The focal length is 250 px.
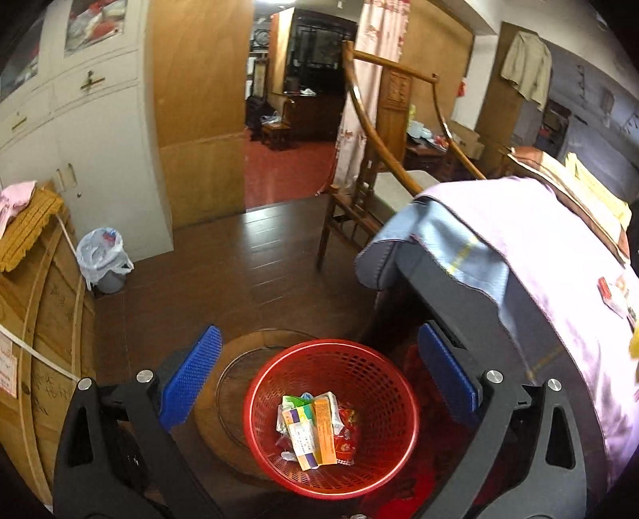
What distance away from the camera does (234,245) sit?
4.173ft

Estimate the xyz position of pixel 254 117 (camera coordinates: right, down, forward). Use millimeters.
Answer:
(-956, -1990, 3086)

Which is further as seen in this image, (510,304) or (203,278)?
(203,278)

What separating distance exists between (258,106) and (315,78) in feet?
3.146

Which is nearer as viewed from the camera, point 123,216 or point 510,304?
point 510,304

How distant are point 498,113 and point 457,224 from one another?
2.575m

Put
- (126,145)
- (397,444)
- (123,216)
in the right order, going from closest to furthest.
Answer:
1. (397,444)
2. (126,145)
3. (123,216)

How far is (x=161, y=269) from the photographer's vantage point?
103.5 centimetres

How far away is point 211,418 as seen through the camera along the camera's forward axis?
34.6 cm

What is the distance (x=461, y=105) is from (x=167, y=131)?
2.685 metres

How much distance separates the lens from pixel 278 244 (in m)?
1.334

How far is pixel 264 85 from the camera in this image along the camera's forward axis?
9.748 ft

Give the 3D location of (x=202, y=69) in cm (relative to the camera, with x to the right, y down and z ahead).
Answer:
(-61.7, -97.4, 90.3)

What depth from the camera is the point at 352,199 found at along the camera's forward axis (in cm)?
83.8

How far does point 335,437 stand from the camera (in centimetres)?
28.9

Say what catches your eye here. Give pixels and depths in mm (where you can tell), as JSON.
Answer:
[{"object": "wooden chair", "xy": [359, 200], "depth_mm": 816}, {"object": "white cabinet", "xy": [100, 159]}, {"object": "white bag", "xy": [101, 260]}, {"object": "wooden crate", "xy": [39, 339]}, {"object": "round wooden board", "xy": [227, 383], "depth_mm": 404}, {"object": "red mesh basket", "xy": [371, 383]}]

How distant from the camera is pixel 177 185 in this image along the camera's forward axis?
49.63 inches

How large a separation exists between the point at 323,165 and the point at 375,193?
1882 millimetres
